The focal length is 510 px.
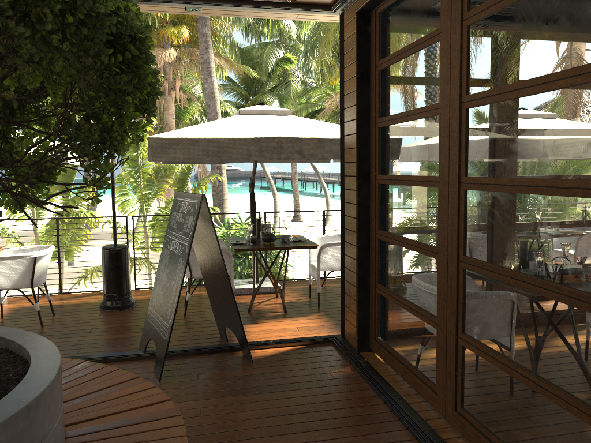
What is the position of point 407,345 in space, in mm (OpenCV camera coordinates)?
(810, 969, 3713)

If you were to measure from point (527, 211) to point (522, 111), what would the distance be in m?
0.47

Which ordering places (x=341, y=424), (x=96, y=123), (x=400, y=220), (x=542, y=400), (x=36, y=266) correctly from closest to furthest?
1. (x=96, y=123)
2. (x=542, y=400)
3. (x=341, y=424)
4. (x=400, y=220)
5. (x=36, y=266)

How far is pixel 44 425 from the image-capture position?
172 cm

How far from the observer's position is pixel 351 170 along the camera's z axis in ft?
14.3

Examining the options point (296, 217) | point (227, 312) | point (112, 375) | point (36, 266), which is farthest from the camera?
point (296, 217)

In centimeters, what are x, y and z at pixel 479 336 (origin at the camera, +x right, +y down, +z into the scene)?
(100, 68, 280)

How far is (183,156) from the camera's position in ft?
14.9

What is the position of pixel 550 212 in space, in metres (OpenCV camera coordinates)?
(1.11, 0.00, 2.23)

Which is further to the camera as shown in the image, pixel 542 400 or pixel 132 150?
pixel 132 150

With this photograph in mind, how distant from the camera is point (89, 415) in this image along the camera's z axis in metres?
2.21

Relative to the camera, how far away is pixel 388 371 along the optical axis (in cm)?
399

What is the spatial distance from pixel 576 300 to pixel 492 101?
1070mm

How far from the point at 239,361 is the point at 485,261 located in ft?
7.62

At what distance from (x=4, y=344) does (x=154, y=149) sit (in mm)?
2489

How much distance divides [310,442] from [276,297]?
11.1 ft

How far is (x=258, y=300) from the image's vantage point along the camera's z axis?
6.16m

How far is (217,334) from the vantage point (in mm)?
4906

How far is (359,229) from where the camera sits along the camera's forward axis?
4.30 m

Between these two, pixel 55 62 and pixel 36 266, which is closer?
pixel 55 62

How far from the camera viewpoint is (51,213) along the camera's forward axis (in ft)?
160

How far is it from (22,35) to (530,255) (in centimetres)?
218

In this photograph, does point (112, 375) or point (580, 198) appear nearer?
point (580, 198)
